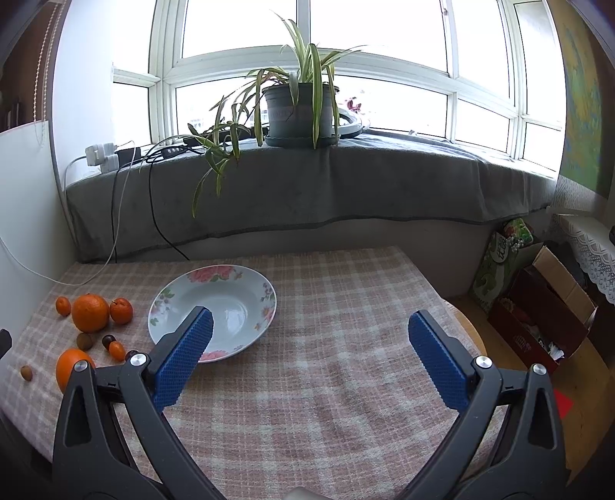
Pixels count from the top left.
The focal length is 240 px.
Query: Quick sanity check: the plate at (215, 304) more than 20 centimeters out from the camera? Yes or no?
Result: Yes.
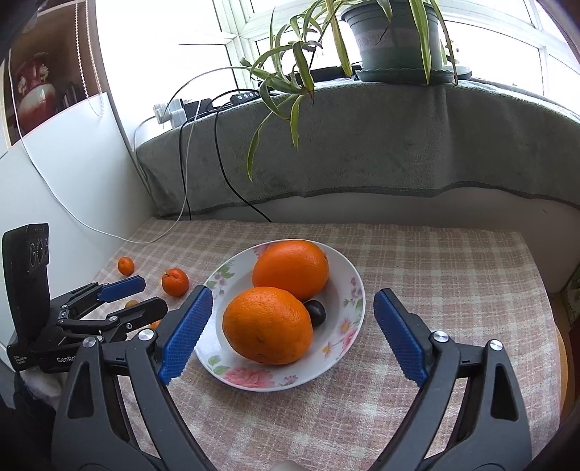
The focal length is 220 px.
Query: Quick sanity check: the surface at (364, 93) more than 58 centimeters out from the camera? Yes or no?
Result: No.
